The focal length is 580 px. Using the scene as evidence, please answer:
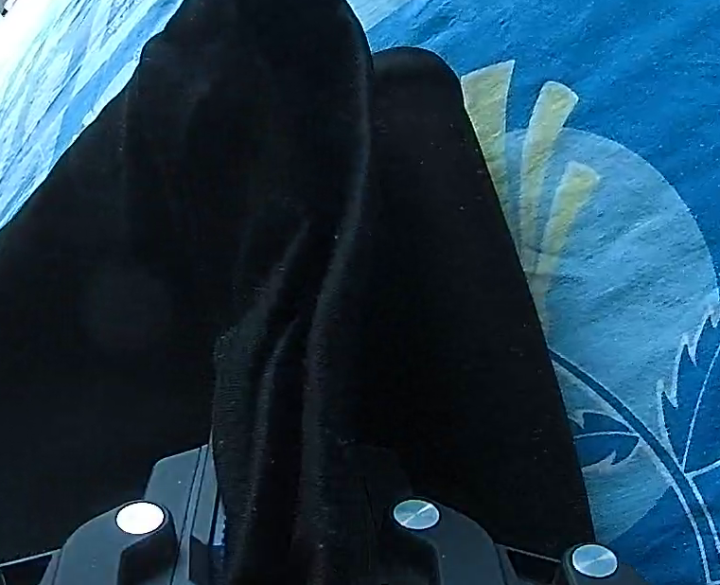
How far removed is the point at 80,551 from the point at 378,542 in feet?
0.141

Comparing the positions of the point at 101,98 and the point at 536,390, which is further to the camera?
the point at 101,98

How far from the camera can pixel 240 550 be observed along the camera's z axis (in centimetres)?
7.5

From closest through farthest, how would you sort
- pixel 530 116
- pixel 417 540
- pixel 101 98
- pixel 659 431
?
pixel 417 540 < pixel 659 431 < pixel 530 116 < pixel 101 98

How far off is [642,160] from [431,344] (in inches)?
2.63

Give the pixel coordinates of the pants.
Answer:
(263, 233)

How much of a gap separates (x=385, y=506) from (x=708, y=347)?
0.236 feet

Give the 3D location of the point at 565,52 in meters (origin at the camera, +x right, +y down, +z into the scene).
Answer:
(0.059, -0.066, 0.146)

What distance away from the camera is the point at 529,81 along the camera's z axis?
0.152 metres

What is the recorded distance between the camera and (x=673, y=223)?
4.51 inches

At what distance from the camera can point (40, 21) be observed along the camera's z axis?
95.4 cm

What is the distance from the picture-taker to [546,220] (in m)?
0.138

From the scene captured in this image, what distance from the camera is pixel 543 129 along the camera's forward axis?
0.145m

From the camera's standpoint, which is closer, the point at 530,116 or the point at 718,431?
the point at 718,431

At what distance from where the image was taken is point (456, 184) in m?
0.128

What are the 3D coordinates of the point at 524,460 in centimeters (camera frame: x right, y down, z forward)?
(3.3, 3.3, 10.9)

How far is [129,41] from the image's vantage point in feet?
1.421
